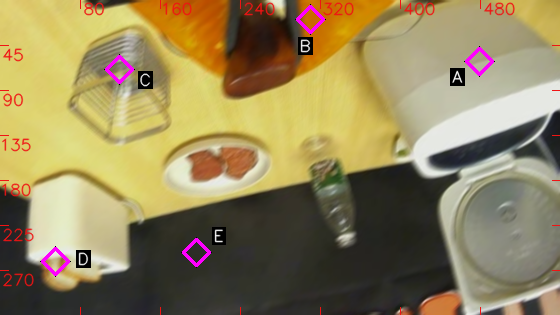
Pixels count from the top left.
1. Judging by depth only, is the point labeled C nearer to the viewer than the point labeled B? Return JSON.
{"answer": false}
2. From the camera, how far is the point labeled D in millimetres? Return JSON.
{"answer_mm": 422}
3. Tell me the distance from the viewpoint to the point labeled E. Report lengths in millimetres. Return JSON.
{"answer_mm": 747}
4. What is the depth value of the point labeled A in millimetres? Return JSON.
{"answer_mm": 246}
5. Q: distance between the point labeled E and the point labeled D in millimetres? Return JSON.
{"answer_mm": 380}
